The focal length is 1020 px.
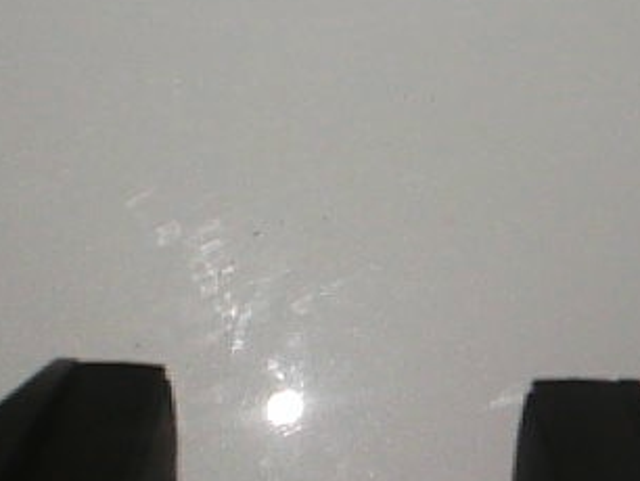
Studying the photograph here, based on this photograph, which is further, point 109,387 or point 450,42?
point 450,42

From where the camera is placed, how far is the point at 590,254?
0.423 m

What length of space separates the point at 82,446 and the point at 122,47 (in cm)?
45.3

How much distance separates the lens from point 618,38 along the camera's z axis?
0.507 m

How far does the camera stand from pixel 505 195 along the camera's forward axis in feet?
1.464

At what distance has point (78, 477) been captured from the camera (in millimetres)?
97

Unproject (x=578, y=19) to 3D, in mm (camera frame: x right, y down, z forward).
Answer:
(132, -113, 519)

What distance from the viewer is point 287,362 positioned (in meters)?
0.400

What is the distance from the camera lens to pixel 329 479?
367 millimetres

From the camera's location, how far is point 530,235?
0.431 m

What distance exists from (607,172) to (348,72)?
13.7 centimetres

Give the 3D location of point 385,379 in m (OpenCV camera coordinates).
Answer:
(0.025, 0.053, 0.392)

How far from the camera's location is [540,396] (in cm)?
11.2

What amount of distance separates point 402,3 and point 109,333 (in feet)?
0.788

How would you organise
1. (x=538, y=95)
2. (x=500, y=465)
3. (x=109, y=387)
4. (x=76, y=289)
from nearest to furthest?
(x=109, y=387), (x=500, y=465), (x=76, y=289), (x=538, y=95)

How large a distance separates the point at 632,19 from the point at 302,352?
254mm

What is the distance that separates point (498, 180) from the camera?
0.452m

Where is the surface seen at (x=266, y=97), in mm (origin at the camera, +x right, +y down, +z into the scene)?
(-26, -70, 499)

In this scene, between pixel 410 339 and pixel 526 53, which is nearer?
pixel 410 339

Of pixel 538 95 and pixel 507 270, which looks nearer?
pixel 507 270

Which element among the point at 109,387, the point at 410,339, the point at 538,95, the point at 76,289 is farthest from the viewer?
the point at 538,95

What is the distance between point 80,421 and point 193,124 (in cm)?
39.3

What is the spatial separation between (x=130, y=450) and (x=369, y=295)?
31.9 cm
